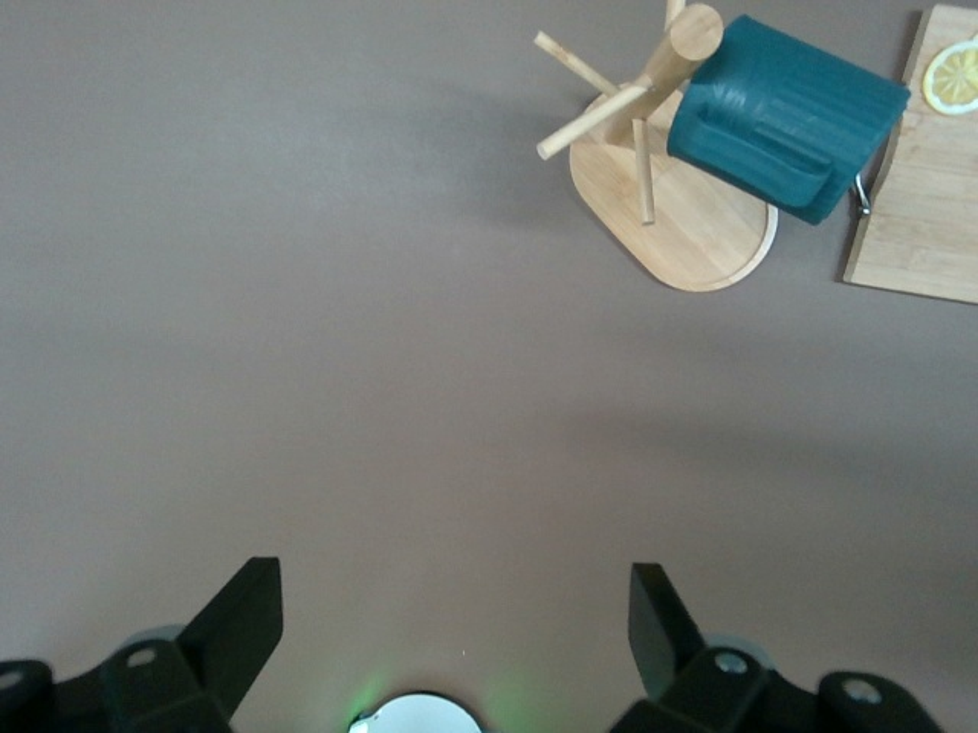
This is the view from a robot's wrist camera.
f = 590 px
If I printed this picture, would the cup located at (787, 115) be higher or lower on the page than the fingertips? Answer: higher
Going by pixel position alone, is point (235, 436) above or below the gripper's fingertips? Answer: above
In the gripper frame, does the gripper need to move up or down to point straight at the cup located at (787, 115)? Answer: up
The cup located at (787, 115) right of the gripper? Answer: yep
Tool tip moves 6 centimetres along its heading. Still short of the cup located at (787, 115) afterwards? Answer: yep
